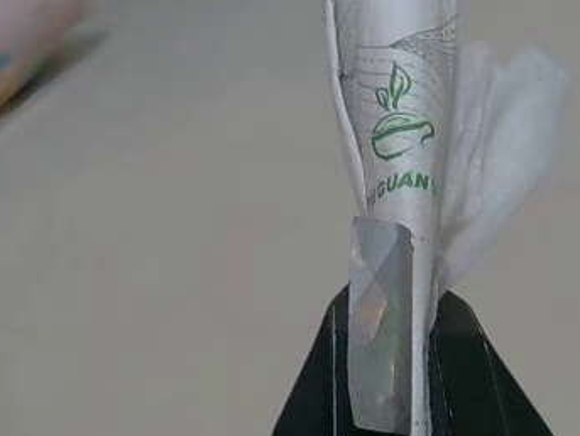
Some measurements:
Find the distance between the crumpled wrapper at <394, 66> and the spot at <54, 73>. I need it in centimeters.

Approximately 79.4 centimeters

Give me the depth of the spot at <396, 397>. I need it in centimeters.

Approximately 7.4 centimeters

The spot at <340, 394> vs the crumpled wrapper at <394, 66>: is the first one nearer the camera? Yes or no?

Yes

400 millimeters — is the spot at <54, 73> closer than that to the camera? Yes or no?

No

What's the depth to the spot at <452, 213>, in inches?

Approximately 4.3 inches

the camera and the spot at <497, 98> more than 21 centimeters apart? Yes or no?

No

